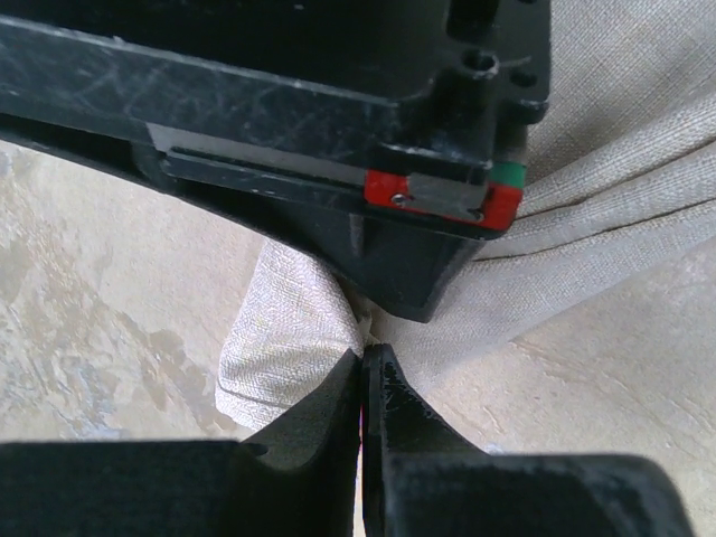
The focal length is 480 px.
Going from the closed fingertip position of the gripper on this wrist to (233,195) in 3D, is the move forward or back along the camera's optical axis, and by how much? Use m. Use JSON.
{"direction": "back", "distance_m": 0.044}

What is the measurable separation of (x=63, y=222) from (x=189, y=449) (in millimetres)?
218

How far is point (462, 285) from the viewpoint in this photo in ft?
0.525

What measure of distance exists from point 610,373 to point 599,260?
0.147 feet

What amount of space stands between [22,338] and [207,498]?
0.905ft

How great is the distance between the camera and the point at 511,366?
17.0 cm

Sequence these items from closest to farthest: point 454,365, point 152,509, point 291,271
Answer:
point 152,509 < point 291,271 < point 454,365

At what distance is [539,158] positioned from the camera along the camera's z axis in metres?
0.141

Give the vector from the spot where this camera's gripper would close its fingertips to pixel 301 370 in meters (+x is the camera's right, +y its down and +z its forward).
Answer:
(-0.022, 0.006, 0.004)

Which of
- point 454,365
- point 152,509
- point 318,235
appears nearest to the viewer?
point 152,509

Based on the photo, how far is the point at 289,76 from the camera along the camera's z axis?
0.049 meters

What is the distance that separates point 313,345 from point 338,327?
0.011 meters

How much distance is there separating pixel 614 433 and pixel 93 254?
0.224m

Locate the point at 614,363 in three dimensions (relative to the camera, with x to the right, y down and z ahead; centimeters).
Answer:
(8.7, 3.2, 15.6)

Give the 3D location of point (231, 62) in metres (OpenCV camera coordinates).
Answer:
(-0.013, -0.021, 0.049)

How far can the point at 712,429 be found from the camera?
0.153m

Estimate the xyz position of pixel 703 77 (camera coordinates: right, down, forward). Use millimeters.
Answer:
(92, -51, 120)

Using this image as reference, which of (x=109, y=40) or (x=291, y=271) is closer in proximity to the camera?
(x=109, y=40)

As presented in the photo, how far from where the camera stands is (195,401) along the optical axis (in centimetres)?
23.1

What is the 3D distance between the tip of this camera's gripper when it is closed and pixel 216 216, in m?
0.085

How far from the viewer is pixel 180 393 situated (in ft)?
0.765

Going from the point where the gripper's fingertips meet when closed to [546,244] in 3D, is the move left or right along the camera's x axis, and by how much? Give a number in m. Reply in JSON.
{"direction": "right", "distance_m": 0.054}

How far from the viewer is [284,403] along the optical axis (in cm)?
15.4

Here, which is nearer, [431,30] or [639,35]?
[431,30]

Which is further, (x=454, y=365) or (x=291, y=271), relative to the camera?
(x=454, y=365)

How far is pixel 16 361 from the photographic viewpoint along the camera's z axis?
0.266 metres

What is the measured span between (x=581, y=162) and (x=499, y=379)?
83 mm
